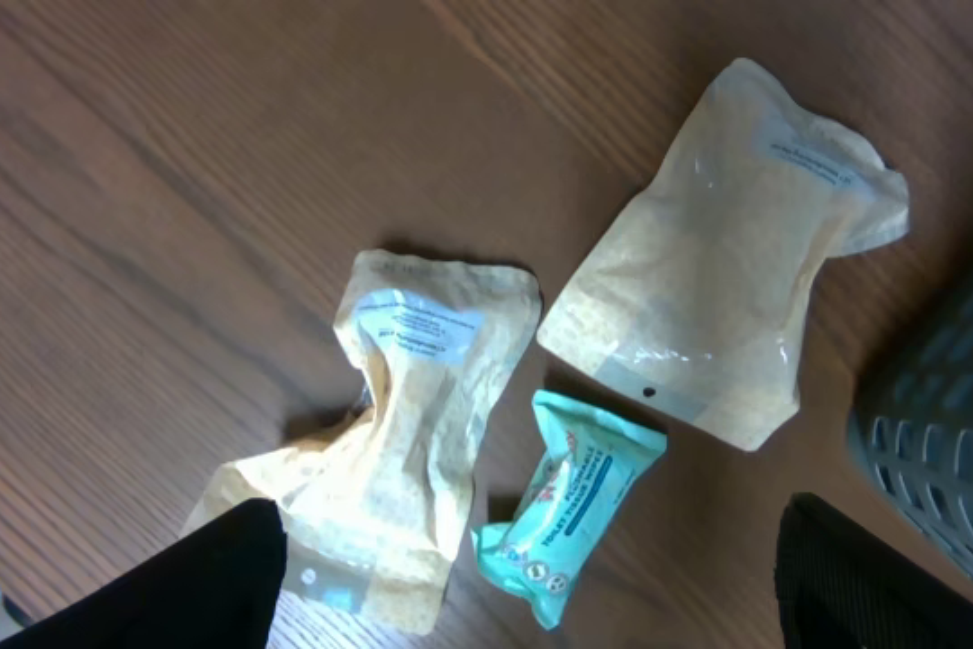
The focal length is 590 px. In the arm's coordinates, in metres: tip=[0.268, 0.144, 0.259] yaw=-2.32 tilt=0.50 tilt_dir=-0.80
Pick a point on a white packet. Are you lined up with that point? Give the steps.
White packet: at (773, 195)
Spot straight below the gripper: (480, 400)
Offset right in the image: about 0.162 m
Offset up in the image: about 0.119 m
Image right, in the arm's axes = (cos(yaw), sin(yaw)) = (cos(-2.32), sin(-2.32)) = (-0.681, -0.732)
Image up, in the arm's axes = (-sin(yaw), cos(yaw)) = (0.732, -0.681)
Move = offset right * image right + offset up * image up = 0.162 * (-0.681, -0.732) + 0.119 * (0.732, -0.681) = (-0.023, -0.200) m
New position = tip + move = (0.268, 0.144) + (-0.023, -0.200) = (0.245, -0.056) m
Length of the move = sqrt((-0.023)^2 + (-0.200)^2) = 0.201 m
Lined up (within 0.02 m)? 0.201 >= 0.02, so no
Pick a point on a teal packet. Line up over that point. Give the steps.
Teal packet: at (534, 550)
Spot straight below the gripper: (480, 400)
Offset right in the image: about 0.030 m
Offset up in the image: about -0.080 m
Image right, in the arm's axes = (cos(yaw), sin(yaw)) = (cos(-2.32), sin(-2.32)) = (-0.681, -0.732)
Image up, in the arm's axes = (-sin(yaw), cos(yaw)) = (0.732, -0.681)
Move = offset right * image right + offset up * image up = 0.030 * (-0.681, -0.732) + (-0.080) * (0.732, -0.681) = (-0.079, 0.033) m
New position = tip + move = (0.268, 0.144) + (-0.079, 0.033) = (0.189, 0.177) m
Length of the move = sqrt((-0.079)^2 + 0.033^2) = 0.086 m
Lined up before moving (within 0.02 m)? 0.086 >= 0.02, so no
